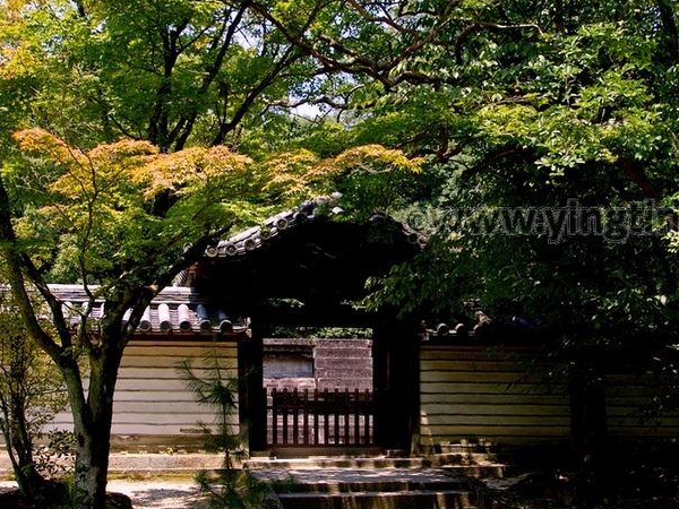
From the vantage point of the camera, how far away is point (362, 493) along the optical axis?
11.0 meters

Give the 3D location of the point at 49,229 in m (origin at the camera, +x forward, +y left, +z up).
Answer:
(7.49, 2.67, 0.23)

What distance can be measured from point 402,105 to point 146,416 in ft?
21.0

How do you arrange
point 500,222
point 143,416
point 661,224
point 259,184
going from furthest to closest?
point 143,416
point 500,222
point 661,224
point 259,184

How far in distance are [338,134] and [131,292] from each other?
2704 mm

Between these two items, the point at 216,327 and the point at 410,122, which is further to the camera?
the point at 216,327

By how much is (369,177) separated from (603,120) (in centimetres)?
285

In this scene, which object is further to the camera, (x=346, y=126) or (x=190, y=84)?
(x=346, y=126)

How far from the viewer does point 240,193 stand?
7253 millimetres

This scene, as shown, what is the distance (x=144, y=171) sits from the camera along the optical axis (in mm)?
6633

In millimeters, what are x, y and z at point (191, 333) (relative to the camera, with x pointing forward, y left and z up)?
(12221, 2193, -1161)

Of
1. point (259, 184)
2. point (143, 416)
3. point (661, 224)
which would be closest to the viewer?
point (259, 184)

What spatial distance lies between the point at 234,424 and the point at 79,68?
6545 mm

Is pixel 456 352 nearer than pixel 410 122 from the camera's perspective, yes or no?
No

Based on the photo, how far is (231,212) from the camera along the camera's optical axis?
7.04 meters

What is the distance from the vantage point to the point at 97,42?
25.3 feet

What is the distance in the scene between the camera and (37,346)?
363 inches

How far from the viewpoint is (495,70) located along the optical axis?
10111mm

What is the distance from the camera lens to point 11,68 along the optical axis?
676 cm

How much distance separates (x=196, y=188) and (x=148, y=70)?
180 centimetres

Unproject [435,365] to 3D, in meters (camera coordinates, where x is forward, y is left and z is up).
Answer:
(13.37, -1.52, -1.77)

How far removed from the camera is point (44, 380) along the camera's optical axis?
9.52 m

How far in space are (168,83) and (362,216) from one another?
2.58 metres
